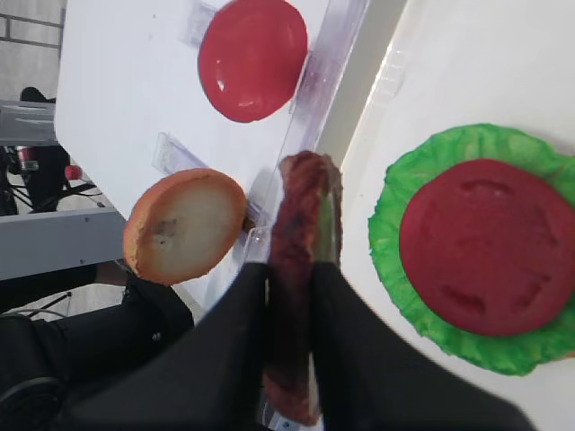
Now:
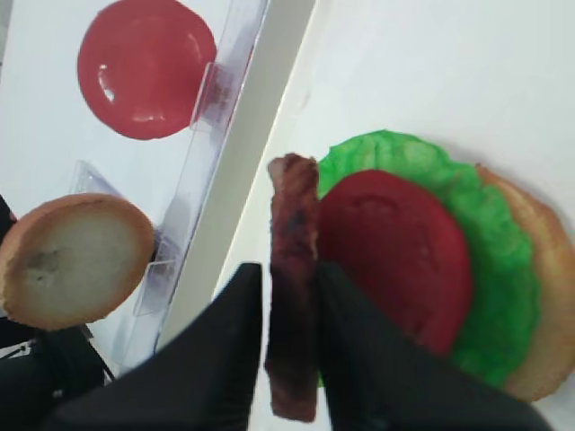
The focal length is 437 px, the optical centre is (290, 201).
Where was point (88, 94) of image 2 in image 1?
[205, 85]
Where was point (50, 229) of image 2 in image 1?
[170, 202]
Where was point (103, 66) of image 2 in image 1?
[218, 61]
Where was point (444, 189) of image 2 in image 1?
[549, 177]
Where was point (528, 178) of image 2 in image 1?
out of view
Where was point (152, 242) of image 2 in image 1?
[244, 210]
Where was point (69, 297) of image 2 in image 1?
[182, 258]
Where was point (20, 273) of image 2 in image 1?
[148, 238]
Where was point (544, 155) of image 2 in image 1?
out of view
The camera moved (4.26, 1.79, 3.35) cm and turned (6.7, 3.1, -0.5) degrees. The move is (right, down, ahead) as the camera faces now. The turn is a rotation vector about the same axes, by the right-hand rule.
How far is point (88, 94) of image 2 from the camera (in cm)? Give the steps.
In image 1: (205, 85)
Lens distortion: small
Corrected for the turn = (205, 85) rotated by (-6.7, -3.1, 0.5) degrees = (183, 136)
Disparity in x = 183 - 88 = 95 px
Pixels from centre = 183 - 290 = -107 px
Depth = (focal length · move right - pixels from centre · move ahead) / disparity = (437 · 4.26 - (-107) · 3.35) / 95 = (1861.62 - (-358.45)) / 95 = 2220.07 / 95 = 23.4 cm
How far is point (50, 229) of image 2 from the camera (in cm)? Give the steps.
In image 1: (170, 202)
Lens distortion: small
Corrected for the turn = (170, 202) rotated by (-6.7, -3.1, 0.5) degrees = (143, 253)
Disparity in x = 143 - 50 = 93 px
Pixels from centre = 143 - 290 = -147 px
Depth = (focal length · move right - pixels from centre · move ahead) / disparity = (437 · 4.26 - (-147) · 3.35) / 93 = (1861.62 - (-492.45)) / 93 = 2354.07 / 93 = 25.3 cm
